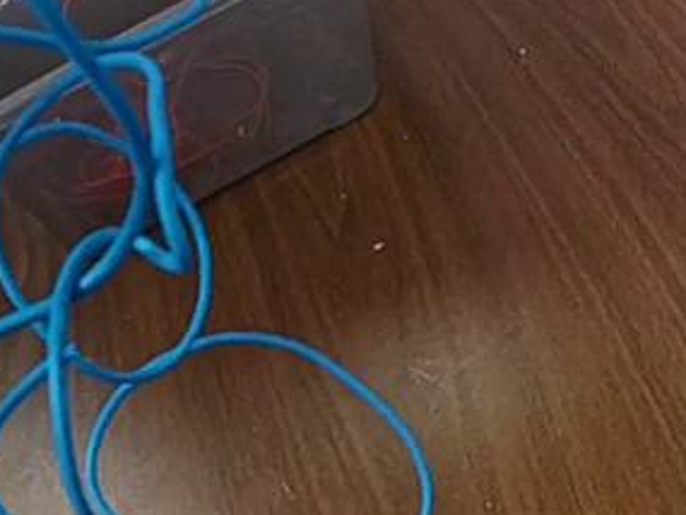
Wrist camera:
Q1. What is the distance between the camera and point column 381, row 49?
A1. 48.6 cm.

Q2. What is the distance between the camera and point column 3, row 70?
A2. 45.8 cm.

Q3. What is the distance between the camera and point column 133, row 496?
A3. 35.5 cm.

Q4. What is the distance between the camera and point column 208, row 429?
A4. 36.7 cm.

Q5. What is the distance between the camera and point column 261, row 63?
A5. 38.7 cm.

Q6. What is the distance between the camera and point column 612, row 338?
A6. 35.2 cm.

